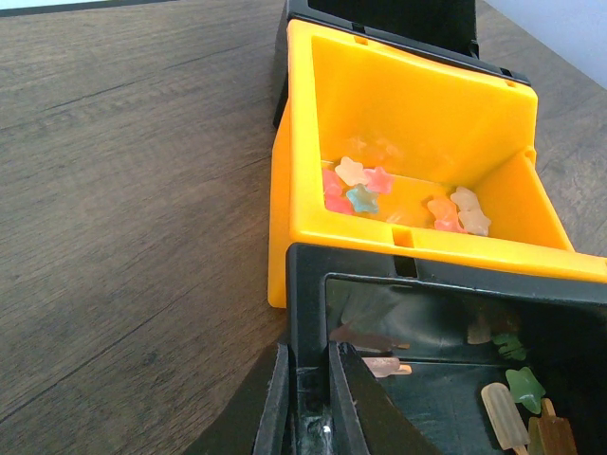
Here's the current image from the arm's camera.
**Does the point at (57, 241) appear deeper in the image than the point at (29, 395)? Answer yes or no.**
yes

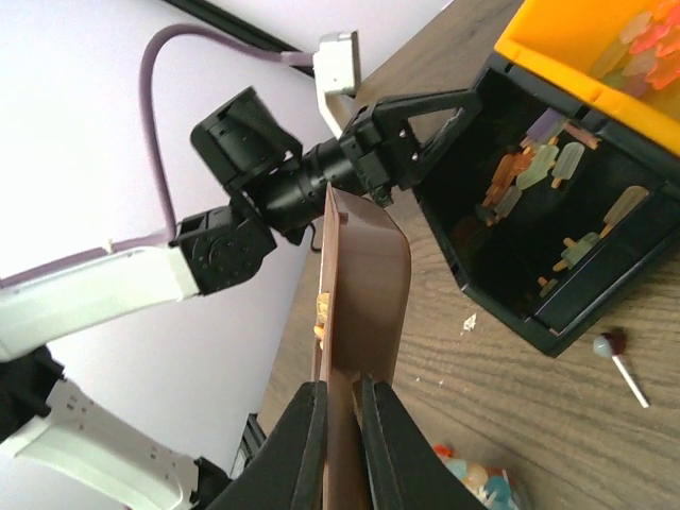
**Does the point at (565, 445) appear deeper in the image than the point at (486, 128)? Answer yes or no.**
no

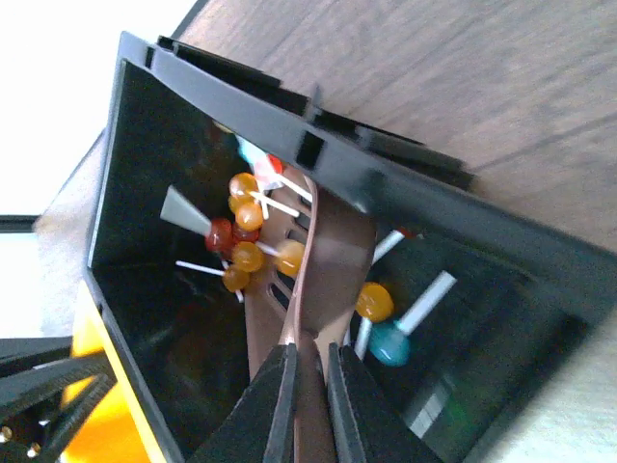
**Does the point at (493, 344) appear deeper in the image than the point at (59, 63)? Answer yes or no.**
no

